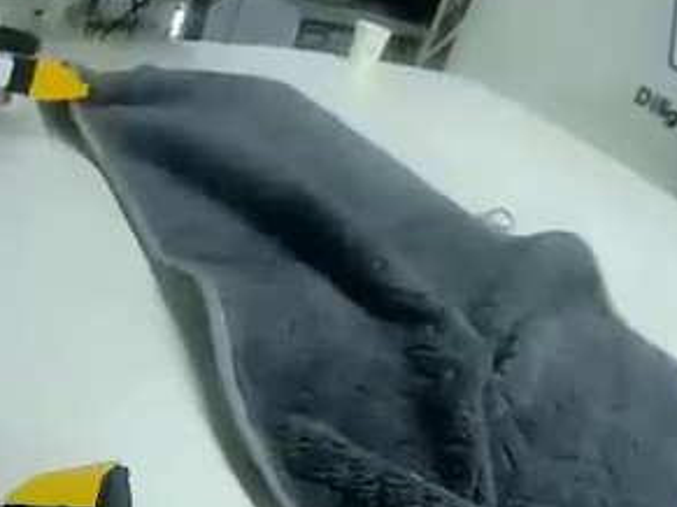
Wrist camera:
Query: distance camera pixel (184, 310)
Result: Approximately 23.6 cm
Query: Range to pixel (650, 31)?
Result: Approximately 204.9 cm
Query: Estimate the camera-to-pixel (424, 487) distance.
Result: Approximately 17.3 cm
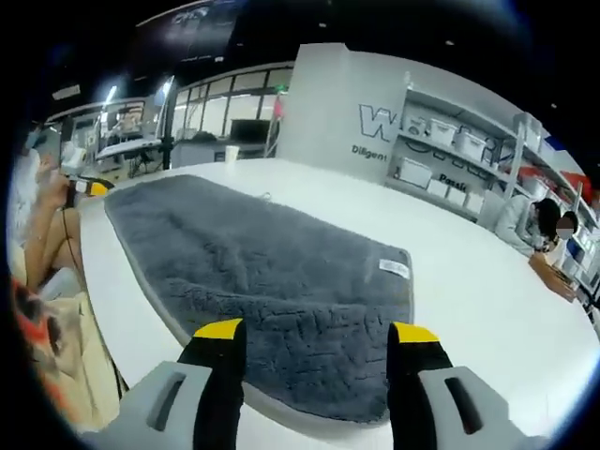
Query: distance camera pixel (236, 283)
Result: Approximately 19.8 cm
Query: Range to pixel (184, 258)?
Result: Approximately 21.3 cm
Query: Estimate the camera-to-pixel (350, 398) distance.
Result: Approximately 10.5 cm
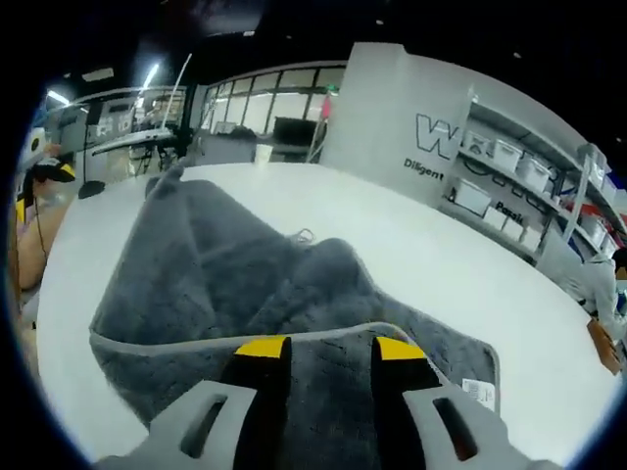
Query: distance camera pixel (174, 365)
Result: Approximately 9.2 cm
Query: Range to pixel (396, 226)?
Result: Approximately 48.0 cm
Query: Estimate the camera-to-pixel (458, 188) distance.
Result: Approximately 172.6 cm
